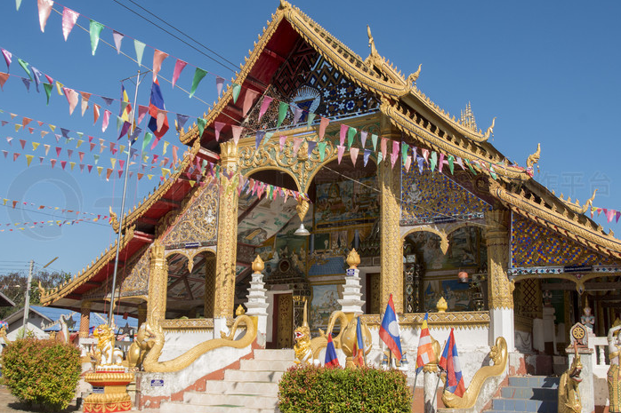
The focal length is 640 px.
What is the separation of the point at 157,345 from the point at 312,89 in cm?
690

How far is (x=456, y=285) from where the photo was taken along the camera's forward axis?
51.3ft

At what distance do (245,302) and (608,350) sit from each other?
11585 mm

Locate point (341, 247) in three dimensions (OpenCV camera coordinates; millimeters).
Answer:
(841, 1121, 17648)

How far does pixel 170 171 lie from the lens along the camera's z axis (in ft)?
42.6

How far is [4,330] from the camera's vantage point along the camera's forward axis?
2085 centimetres

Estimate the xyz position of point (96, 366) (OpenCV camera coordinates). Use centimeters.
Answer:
(-416, 311, 1251)

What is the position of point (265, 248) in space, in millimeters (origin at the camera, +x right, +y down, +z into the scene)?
(-1311, 1216, 18740)

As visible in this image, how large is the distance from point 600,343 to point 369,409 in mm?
3940

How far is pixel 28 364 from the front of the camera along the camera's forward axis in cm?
1206

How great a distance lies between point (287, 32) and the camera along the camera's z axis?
15421 millimetres

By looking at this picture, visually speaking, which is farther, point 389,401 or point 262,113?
point 262,113

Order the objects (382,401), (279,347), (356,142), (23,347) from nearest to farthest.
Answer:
(382,401), (23,347), (356,142), (279,347)

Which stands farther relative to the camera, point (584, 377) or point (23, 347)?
point (23, 347)

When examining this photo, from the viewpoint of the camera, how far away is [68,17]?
704 cm

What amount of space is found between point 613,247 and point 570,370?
10.8 feet

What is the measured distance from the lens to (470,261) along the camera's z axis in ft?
51.1

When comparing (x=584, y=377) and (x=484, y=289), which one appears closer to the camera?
(x=584, y=377)

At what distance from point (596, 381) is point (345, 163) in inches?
338

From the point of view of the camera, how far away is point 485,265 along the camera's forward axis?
15.3 meters

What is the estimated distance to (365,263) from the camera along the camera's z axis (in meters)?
17.0

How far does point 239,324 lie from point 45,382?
3.95 metres

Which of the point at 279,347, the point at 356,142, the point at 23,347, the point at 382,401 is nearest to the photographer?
the point at 382,401
